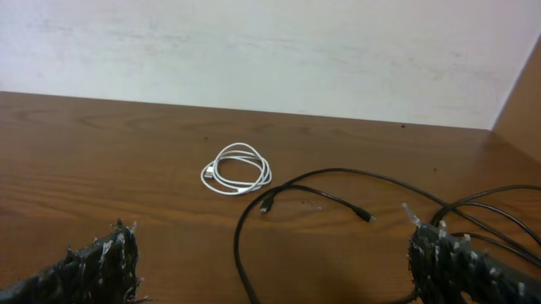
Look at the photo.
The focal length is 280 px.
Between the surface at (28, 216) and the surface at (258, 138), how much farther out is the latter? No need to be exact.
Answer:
0.20 meters
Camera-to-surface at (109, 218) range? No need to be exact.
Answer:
0.32 meters
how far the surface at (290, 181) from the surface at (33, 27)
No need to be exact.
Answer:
0.58 meters
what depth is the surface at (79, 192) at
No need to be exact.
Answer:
0.35 meters
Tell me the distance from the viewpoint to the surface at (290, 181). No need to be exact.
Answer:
0.40 meters
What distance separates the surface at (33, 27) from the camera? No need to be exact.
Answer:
0.52 meters
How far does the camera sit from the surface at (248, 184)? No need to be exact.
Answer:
0.39 meters
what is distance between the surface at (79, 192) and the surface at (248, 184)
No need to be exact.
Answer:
0.22 meters
